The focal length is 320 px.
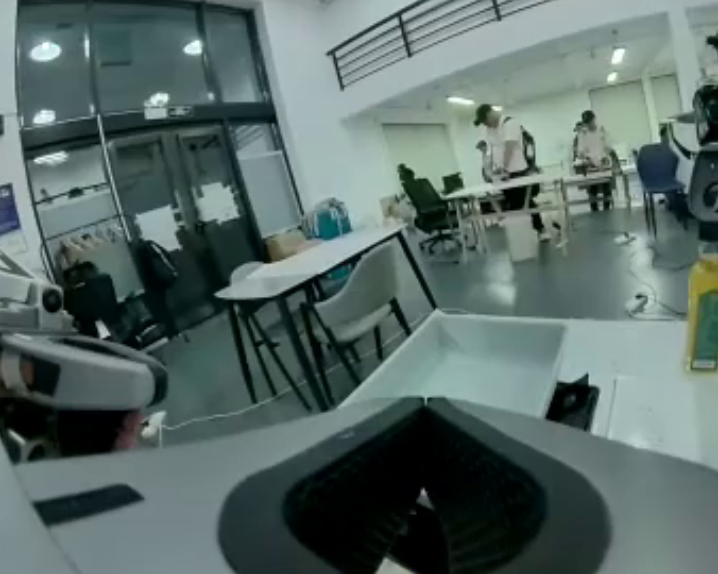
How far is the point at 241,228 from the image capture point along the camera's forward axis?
462.8 centimetres

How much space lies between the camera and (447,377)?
34.8cm

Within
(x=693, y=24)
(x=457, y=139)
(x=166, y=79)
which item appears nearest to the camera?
(x=693, y=24)

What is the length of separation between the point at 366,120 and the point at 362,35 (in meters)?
1.68

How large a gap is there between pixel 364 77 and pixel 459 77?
172.9cm

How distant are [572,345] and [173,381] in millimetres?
3122

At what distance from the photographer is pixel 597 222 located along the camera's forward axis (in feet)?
10.07

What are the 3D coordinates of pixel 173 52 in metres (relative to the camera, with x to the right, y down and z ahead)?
(-2.858, -3.197, 3.722)

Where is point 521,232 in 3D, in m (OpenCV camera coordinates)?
(1.516, -0.488, 2.720)

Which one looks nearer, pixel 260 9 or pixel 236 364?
pixel 236 364

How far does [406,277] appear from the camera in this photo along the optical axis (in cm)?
348.0

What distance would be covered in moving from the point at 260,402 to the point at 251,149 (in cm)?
399.8

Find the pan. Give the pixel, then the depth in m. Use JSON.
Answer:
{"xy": [489, 356], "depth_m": 0.338}

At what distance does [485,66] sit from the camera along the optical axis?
374.4cm

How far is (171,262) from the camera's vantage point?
383.9 centimetres

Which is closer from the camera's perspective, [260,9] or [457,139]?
[260,9]

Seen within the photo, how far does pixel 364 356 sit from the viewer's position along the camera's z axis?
2.21 m

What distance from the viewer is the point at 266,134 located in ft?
15.93
